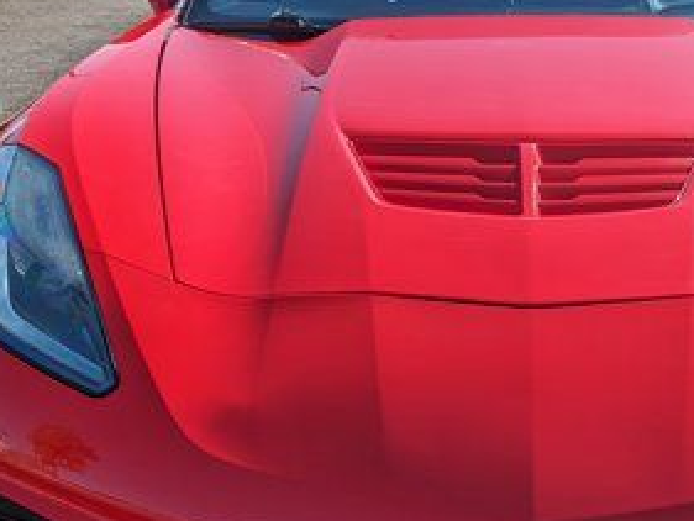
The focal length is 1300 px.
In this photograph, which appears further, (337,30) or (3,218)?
(337,30)

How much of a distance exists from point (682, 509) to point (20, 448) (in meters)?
0.89

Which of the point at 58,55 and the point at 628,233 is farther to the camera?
the point at 58,55

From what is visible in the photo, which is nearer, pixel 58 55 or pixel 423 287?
pixel 423 287

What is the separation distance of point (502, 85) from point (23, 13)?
6791mm

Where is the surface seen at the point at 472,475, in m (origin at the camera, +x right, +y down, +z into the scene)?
(0.16, 0.27, 1.63)

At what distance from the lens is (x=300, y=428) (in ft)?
5.65

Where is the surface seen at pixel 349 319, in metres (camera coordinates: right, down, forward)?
(0.00, 0.09, 1.87)

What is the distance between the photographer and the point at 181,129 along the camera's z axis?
7.83 feet

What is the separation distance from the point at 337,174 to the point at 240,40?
75 centimetres

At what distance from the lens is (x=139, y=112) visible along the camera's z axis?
246cm

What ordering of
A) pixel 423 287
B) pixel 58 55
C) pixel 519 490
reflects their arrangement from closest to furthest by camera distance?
pixel 519 490 < pixel 423 287 < pixel 58 55

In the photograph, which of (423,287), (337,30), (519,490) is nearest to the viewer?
(519,490)

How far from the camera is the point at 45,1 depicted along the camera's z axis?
29.9ft

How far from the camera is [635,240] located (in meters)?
1.96

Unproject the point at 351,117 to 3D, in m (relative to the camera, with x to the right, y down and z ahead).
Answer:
(0.01, -0.25, 2.34)

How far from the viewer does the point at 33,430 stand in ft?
6.00

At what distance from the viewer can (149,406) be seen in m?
1.80

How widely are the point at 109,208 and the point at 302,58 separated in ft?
2.20

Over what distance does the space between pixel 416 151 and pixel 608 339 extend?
0.58 meters

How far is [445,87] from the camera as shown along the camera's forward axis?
2.42 metres

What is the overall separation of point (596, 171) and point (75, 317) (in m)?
0.85

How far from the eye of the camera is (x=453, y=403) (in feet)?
5.63
